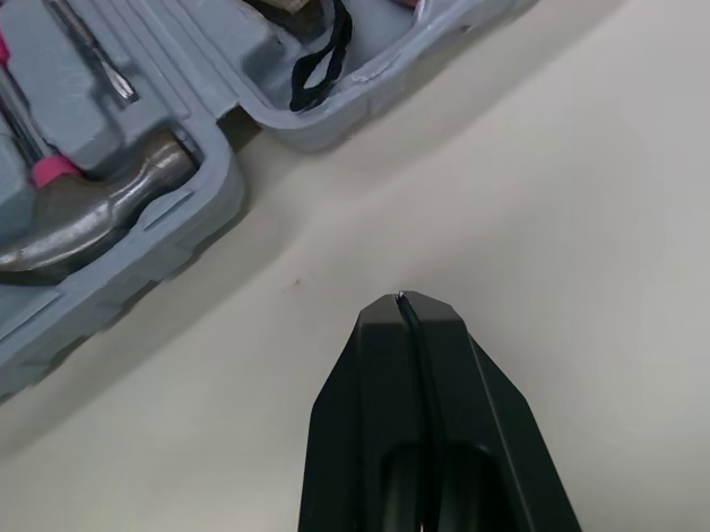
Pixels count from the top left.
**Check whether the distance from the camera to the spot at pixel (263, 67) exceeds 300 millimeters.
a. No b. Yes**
a.

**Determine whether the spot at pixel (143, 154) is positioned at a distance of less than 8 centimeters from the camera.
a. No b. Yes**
a.

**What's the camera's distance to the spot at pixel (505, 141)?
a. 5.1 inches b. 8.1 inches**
a.

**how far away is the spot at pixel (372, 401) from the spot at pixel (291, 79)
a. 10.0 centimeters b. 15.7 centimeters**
a.

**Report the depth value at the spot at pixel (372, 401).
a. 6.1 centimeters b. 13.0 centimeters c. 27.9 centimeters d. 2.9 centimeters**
a.

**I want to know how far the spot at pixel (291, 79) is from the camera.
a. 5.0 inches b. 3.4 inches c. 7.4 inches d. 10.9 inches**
a.

